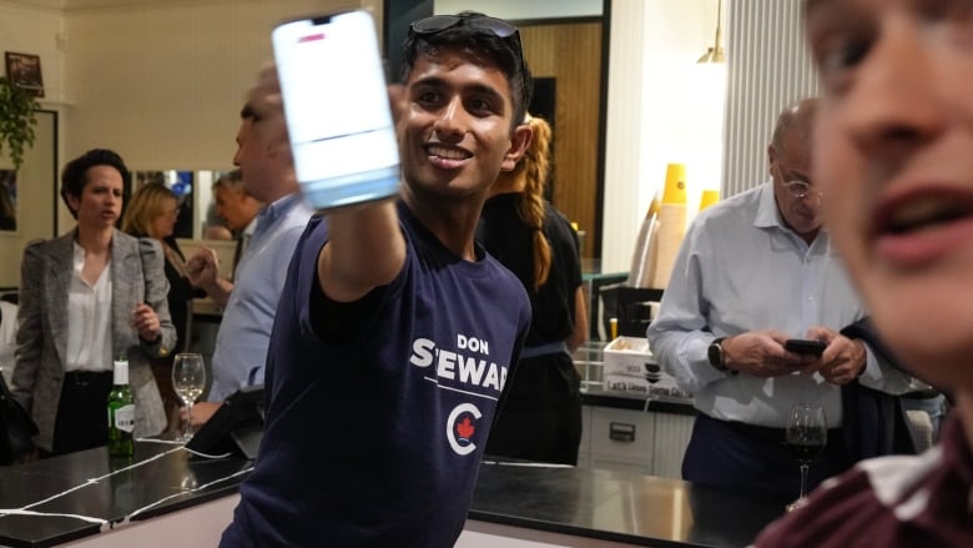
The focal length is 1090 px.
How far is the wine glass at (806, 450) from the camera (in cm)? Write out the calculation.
Edges: (796, 404), (796, 506)
Actual span ≈ 20.4 cm
Apparent span = 506 − 404 = 102 px
Depth = focal length × actual span / apparent span = 1090 × 20.4 / 102 = 218.0 cm
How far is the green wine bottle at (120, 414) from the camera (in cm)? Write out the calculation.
Edges: (121, 360), (121, 458)
Actual span ≈ 23.4 cm
Apparent span = 458 − 360 = 98 px
Depth = focal length × actual span / apparent span = 1090 × 23.4 / 98 = 260.3 cm
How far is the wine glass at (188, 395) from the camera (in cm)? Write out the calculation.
Edges: (187, 352), (187, 441)
Actual span ≈ 23.6 cm
Apparent span = 441 − 352 = 89 px
Depth = focal length × actual span / apparent span = 1090 × 23.6 / 89 = 289.0 cm
